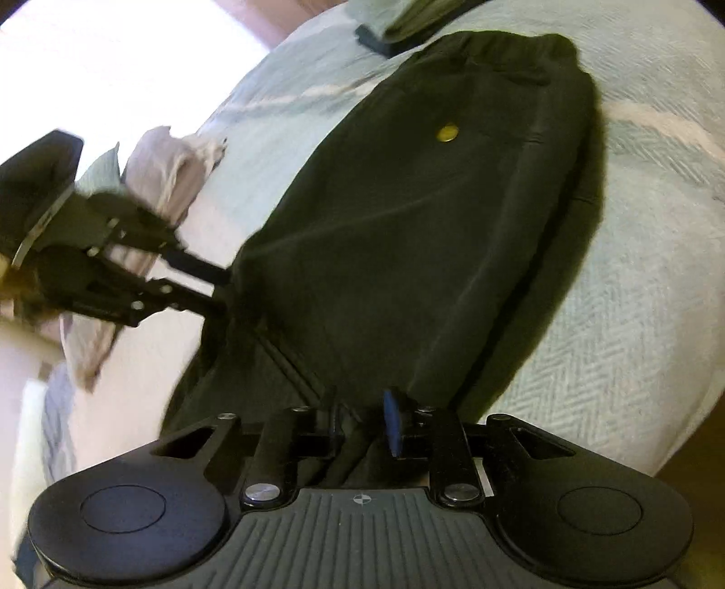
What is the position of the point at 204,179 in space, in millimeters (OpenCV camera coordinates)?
(-333, -289, 656)

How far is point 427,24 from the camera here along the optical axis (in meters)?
0.34

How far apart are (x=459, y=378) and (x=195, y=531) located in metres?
0.15

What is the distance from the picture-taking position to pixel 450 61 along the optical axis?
23.8 cm

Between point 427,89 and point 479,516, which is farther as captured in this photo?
point 427,89

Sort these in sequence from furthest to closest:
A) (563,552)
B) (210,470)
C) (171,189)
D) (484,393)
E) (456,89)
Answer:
(171,189), (456,89), (484,393), (210,470), (563,552)

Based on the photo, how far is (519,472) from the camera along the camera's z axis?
59 millimetres

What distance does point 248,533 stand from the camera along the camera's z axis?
0.147ft

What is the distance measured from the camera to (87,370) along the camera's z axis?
0.70 metres

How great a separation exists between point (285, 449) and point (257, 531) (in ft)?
0.09

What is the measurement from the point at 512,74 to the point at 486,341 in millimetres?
227

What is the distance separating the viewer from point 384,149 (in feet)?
0.84

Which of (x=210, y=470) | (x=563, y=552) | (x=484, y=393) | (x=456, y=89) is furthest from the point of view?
(x=456, y=89)

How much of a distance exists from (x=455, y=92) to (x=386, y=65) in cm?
21.8

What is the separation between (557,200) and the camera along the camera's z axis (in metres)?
0.17

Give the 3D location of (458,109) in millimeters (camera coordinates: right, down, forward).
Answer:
(85, -165, 234)

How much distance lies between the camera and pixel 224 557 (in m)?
0.04

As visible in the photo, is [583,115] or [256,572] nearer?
[256,572]

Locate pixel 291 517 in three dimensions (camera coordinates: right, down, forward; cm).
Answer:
(-1.1, 3.6, 5.0)

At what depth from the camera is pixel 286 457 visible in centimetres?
7.0

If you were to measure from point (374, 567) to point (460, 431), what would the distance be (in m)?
0.05

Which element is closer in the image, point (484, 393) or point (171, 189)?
point (484, 393)

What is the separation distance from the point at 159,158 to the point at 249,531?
32.14 inches
